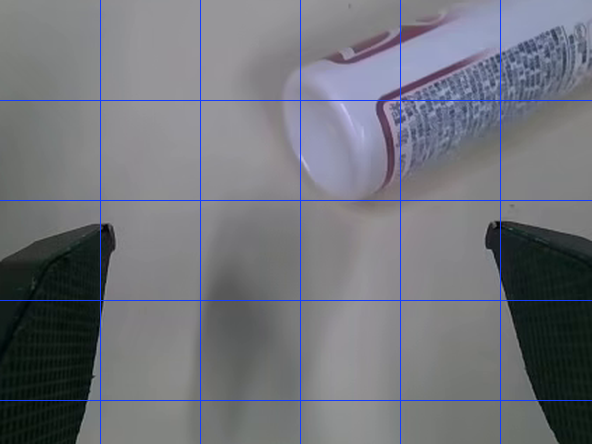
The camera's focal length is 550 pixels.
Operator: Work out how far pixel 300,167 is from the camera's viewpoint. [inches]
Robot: 7 inches
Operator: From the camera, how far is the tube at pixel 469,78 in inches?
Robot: 6 inches
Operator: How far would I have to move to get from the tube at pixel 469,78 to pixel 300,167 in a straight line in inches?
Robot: 2 inches
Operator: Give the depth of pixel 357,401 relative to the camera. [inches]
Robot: 5 inches
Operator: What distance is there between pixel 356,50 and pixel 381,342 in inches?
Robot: 3 inches
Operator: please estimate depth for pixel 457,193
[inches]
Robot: 7 inches
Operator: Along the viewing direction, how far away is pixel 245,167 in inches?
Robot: 7 inches
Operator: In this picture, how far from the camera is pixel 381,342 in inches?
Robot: 6 inches
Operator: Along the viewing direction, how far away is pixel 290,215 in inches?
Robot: 6 inches
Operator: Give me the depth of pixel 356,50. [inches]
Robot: 6 inches
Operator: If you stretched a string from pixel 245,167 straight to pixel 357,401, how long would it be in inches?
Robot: 3 inches
